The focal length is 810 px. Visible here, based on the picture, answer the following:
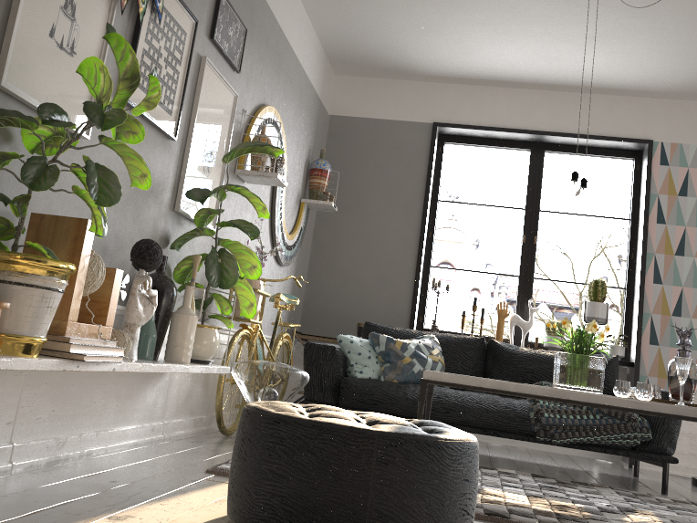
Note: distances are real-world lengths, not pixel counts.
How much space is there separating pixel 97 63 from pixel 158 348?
145 centimetres

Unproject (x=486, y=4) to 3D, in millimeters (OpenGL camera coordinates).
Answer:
(948, 1760, -5413)

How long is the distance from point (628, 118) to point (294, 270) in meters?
3.09

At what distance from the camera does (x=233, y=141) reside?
465cm

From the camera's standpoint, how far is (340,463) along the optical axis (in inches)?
84.1

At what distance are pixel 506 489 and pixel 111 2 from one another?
9.06ft

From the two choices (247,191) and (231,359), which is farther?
(231,359)

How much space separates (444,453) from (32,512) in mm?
1101

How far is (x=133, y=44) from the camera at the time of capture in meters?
3.21

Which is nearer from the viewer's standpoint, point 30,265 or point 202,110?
point 30,265

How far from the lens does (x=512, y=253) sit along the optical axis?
123ft

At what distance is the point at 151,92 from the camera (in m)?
2.35

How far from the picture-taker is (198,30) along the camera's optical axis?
3910 millimetres

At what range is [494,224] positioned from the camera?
1487 inches

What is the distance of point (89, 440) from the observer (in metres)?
3.31

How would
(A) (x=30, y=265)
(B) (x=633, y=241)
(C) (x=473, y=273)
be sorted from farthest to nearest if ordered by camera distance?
(C) (x=473, y=273) → (B) (x=633, y=241) → (A) (x=30, y=265)

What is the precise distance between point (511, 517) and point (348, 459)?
1223mm

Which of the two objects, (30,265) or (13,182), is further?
(13,182)

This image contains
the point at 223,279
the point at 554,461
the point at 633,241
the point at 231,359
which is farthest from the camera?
the point at 633,241

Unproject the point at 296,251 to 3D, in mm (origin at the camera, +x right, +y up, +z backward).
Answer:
(-415, 82, -6384)

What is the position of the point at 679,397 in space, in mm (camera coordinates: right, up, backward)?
(1654, -675, -4139)

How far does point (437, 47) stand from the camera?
6.26 meters

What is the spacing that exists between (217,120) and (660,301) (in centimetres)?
406
